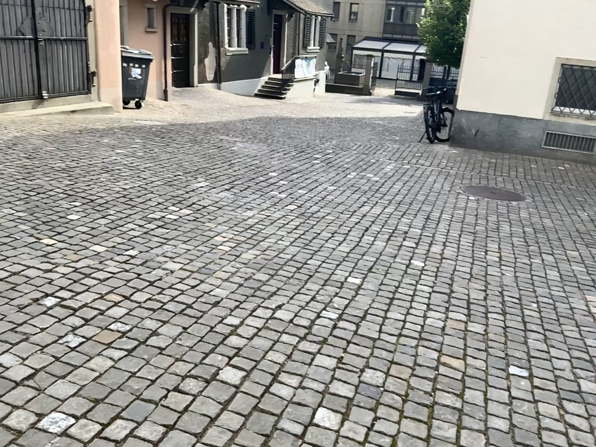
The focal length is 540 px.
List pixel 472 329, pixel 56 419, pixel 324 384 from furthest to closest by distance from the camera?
1. pixel 472 329
2. pixel 324 384
3. pixel 56 419

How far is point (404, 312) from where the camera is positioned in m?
3.19

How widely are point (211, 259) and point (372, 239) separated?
1.47 meters

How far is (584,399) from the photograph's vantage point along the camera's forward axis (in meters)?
2.52

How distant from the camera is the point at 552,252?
472 cm

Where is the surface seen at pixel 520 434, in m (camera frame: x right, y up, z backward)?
(0.92, -0.88, -2.22)

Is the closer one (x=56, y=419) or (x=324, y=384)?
(x=56, y=419)

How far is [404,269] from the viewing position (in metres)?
3.90

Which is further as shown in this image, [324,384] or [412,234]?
[412,234]

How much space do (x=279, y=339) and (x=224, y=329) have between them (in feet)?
0.95

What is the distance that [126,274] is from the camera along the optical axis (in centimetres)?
326

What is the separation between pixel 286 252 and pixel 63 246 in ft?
5.02

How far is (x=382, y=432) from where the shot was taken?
2.13 metres

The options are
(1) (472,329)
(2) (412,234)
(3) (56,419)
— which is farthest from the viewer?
(2) (412,234)

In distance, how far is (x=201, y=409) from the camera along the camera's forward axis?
83.7 inches

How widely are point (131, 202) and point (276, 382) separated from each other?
115 inches

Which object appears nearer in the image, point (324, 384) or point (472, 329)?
point (324, 384)

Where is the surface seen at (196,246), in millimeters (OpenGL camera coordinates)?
(-731, -170, -3879)

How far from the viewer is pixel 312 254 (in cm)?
400

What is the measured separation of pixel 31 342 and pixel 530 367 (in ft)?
7.94

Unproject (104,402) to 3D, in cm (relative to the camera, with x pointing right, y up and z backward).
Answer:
(-76, -70, -210)

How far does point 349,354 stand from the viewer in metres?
2.65

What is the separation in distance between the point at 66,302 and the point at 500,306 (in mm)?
2589
